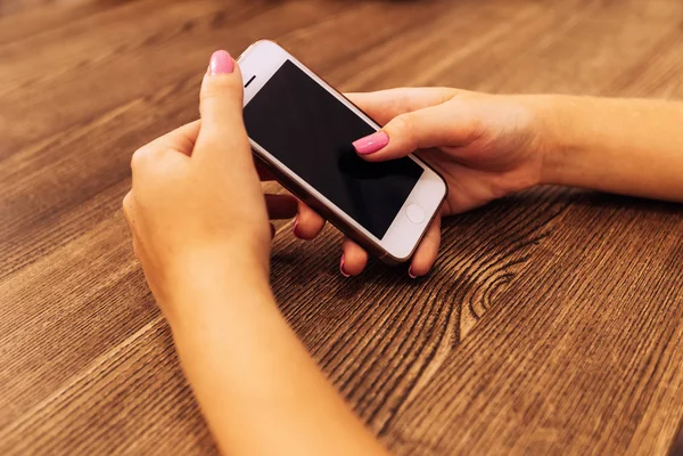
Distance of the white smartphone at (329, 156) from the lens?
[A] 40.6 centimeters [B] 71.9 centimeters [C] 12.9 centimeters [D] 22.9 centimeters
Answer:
A
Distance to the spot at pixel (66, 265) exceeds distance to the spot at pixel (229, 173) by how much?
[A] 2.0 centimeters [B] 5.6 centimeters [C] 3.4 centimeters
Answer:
B
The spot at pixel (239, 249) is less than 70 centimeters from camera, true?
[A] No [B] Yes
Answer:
B
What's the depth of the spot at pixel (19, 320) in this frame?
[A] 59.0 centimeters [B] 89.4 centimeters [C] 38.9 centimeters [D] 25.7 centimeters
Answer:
C
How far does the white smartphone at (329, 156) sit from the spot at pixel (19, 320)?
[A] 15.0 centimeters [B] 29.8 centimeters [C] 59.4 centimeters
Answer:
A
